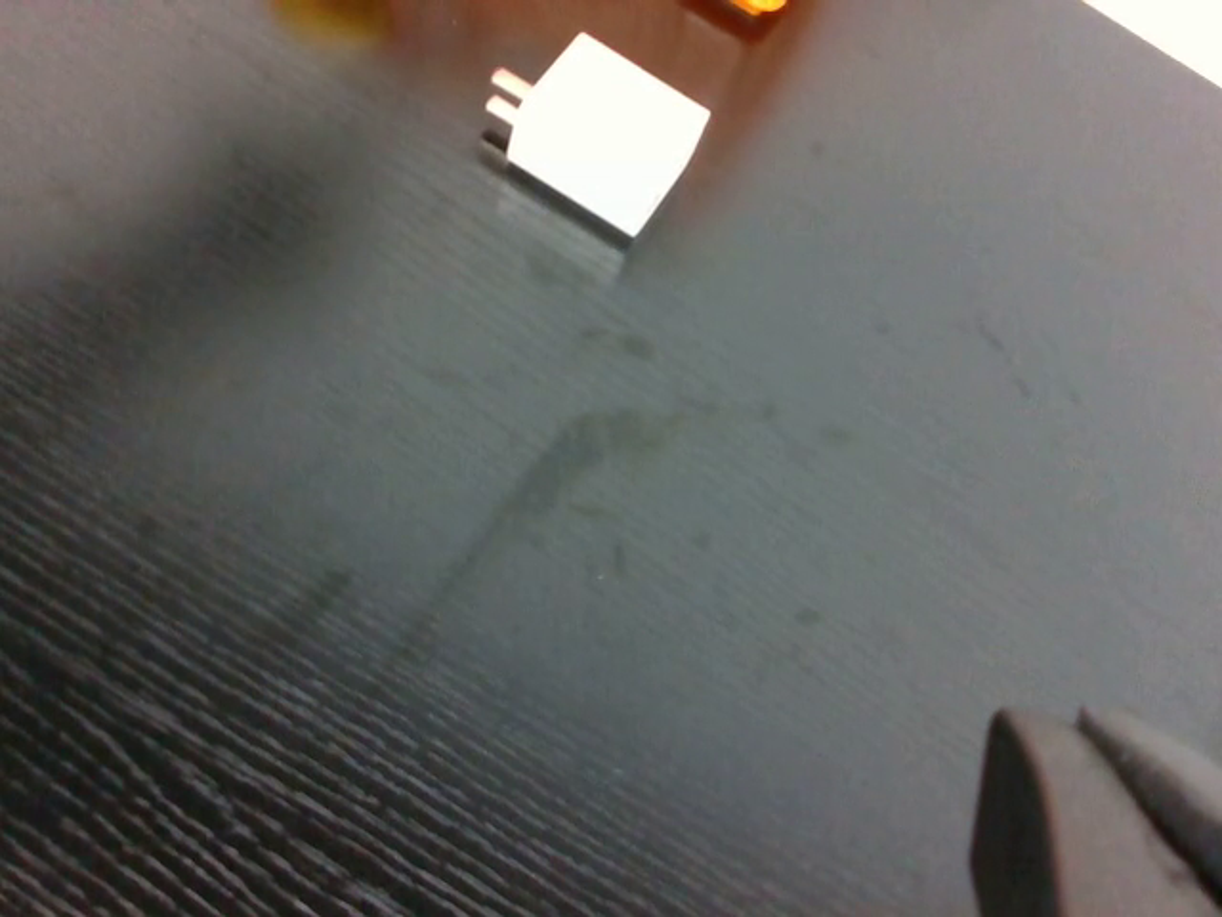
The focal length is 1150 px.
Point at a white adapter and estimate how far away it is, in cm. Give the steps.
Location: (600, 132)
Endpoints: (501, 69), (676, 179)
Apparent size = √((676 − 501)² + (179 − 69)²) = 207 px
True size ≈ 7.1 cm
Distance = focal length × true size / apparent size = 1150 × 7.1 / 207 = 39.4 cm
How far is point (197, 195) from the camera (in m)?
0.37
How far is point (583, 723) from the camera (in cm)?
32.7
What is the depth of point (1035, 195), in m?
0.48
